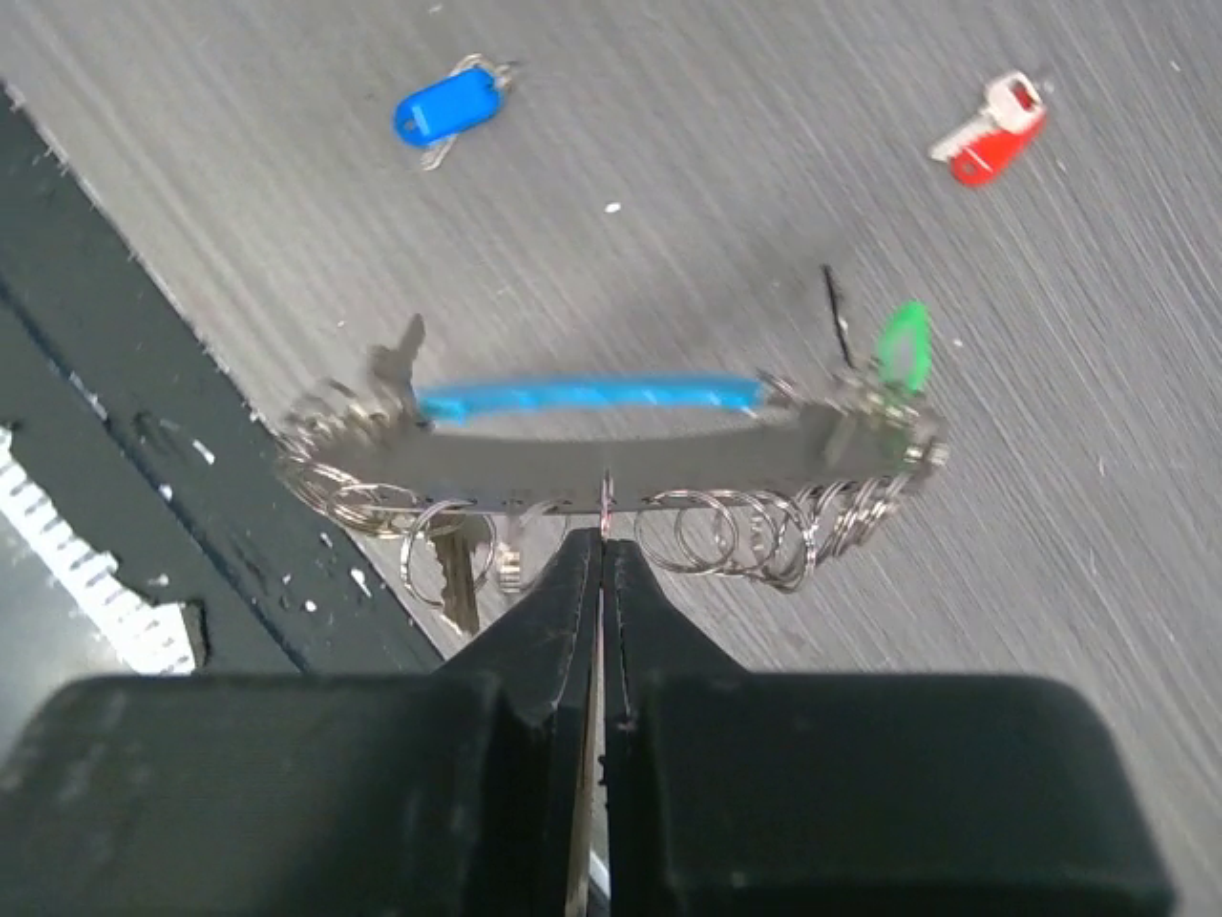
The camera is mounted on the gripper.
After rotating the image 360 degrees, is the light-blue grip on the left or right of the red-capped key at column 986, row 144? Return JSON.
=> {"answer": "left"}
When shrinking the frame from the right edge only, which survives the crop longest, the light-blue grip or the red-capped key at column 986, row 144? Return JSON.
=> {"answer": "the light-blue grip"}
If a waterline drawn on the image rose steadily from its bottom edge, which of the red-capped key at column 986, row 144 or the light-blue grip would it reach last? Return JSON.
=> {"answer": "the red-capped key"}
